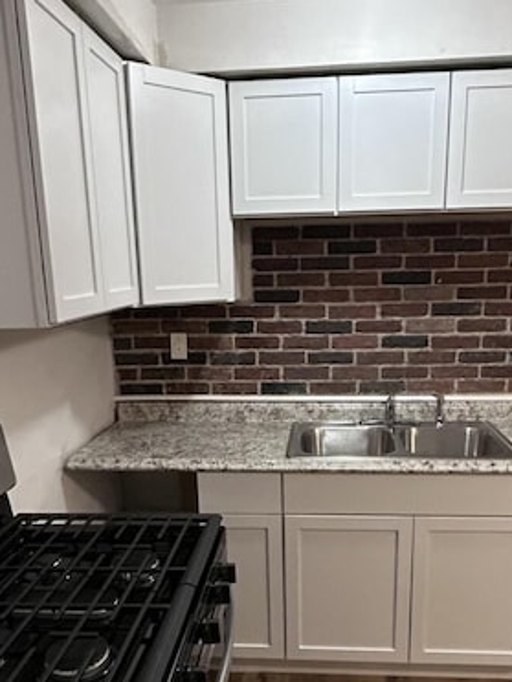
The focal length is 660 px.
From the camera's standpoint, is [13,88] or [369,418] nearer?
[13,88]

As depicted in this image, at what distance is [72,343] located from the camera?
2396 millimetres

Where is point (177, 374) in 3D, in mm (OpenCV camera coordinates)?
(-337, 166, 2847)

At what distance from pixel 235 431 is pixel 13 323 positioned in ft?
4.15

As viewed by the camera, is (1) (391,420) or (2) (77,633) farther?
(1) (391,420)

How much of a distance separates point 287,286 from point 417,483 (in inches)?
39.7

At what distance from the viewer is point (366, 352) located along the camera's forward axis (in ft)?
9.08

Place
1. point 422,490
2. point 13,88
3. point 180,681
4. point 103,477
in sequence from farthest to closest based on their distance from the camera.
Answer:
1. point 103,477
2. point 422,490
3. point 13,88
4. point 180,681

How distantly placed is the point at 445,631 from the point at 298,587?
21.5 inches

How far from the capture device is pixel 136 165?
2188mm

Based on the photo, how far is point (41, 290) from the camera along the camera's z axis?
1.50 metres

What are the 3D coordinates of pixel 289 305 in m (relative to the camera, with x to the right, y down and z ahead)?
(0.14, -0.13, 2.78)

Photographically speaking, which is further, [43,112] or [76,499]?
[76,499]

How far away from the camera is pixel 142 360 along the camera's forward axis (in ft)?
9.38

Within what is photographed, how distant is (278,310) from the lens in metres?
2.79

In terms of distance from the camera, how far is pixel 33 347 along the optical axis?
205cm

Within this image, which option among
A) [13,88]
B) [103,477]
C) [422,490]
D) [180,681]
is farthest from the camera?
[103,477]

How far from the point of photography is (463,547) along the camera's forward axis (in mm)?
2193

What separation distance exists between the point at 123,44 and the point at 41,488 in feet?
4.57

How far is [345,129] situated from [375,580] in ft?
5.17

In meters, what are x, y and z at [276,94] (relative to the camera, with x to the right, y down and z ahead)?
(0.07, -0.83, 2.43)

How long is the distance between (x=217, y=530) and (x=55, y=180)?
0.89 meters

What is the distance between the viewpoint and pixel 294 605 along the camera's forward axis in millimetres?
2271
